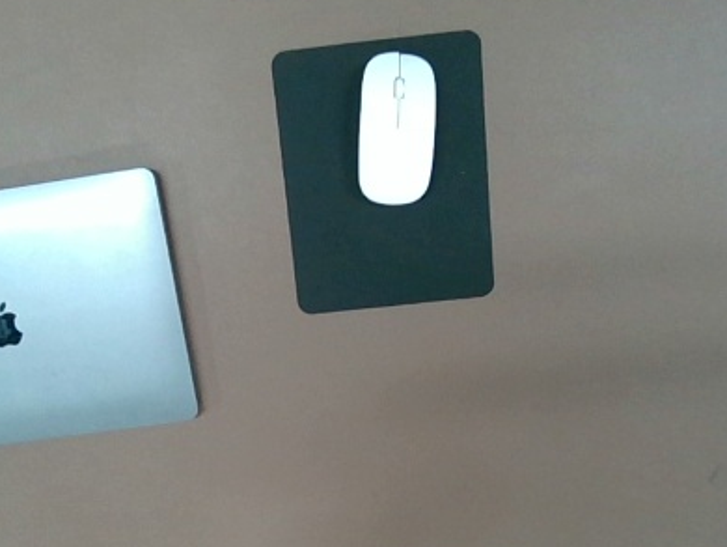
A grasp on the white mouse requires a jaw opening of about 6 cm.
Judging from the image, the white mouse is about 11 cm long.
